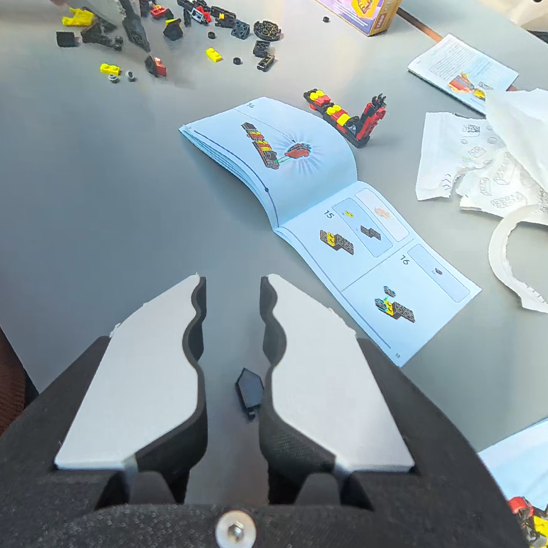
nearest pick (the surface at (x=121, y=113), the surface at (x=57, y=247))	the surface at (x=57, y=247)
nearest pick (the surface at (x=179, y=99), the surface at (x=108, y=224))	the surface at (x=108, y=224)
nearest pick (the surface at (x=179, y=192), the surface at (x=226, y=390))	the surface at (x=226, y=390)
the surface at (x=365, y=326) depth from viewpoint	0.239 m
